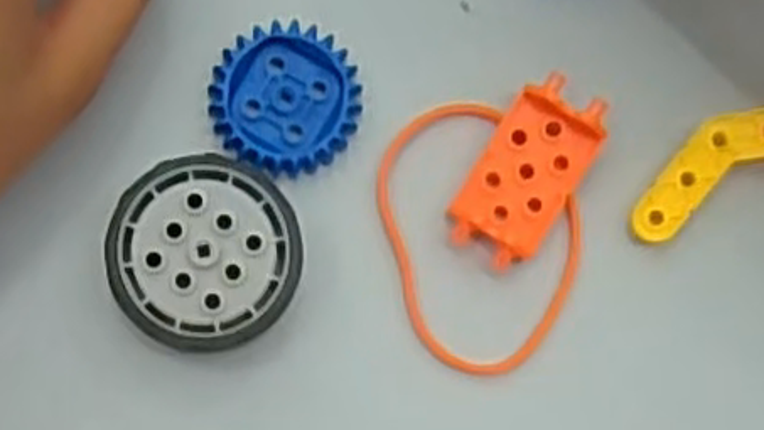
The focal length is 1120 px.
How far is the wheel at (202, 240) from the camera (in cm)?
28.9
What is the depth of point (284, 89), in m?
0.291
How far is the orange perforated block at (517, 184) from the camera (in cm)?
29.2
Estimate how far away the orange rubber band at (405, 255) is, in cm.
29.5
